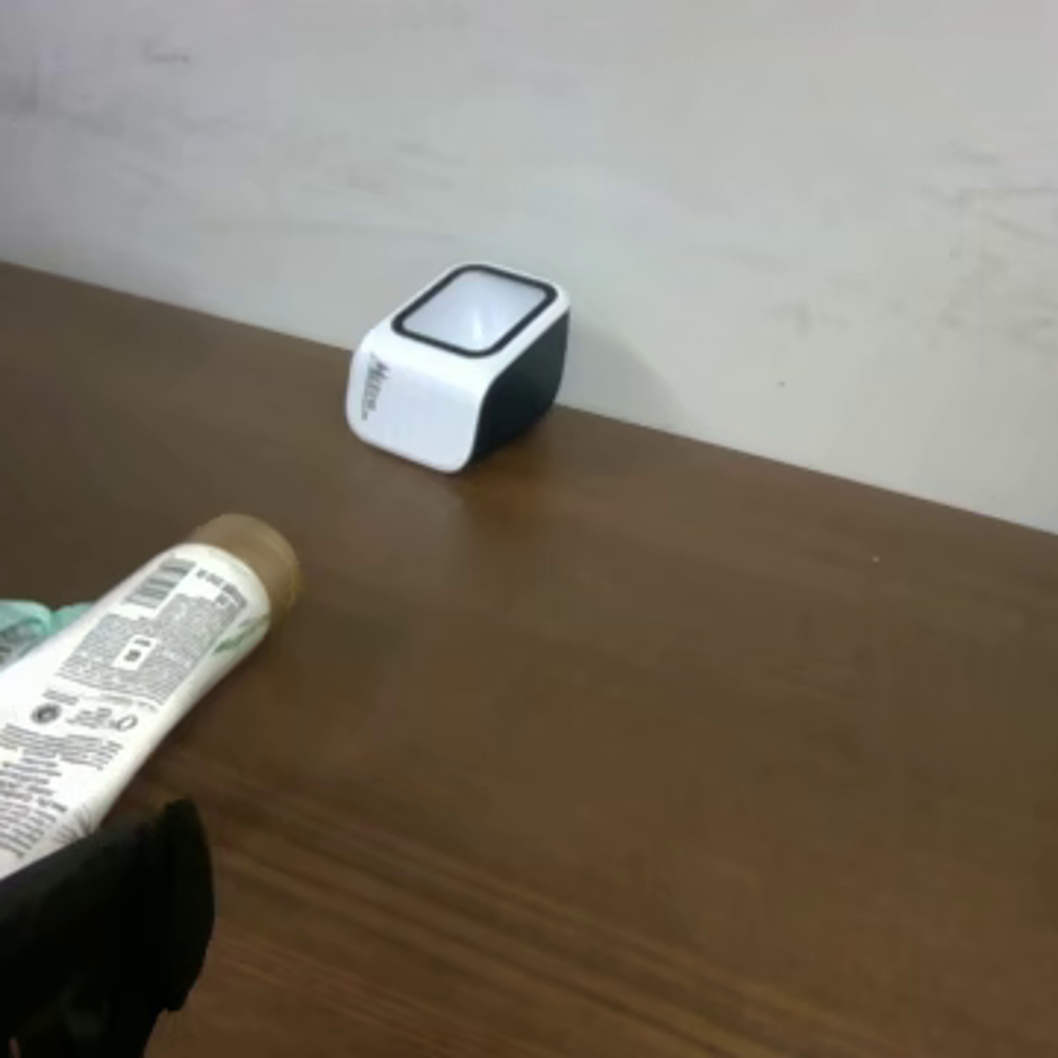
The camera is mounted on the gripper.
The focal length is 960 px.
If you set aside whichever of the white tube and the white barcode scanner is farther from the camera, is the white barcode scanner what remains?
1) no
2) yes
1

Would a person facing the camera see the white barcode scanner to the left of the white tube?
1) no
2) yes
2

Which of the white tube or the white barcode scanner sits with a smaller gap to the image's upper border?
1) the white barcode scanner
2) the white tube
1

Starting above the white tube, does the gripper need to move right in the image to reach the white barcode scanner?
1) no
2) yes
2

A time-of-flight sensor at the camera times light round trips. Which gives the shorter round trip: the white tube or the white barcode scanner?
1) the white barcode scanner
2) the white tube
2

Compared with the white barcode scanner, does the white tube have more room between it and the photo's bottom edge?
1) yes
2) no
2

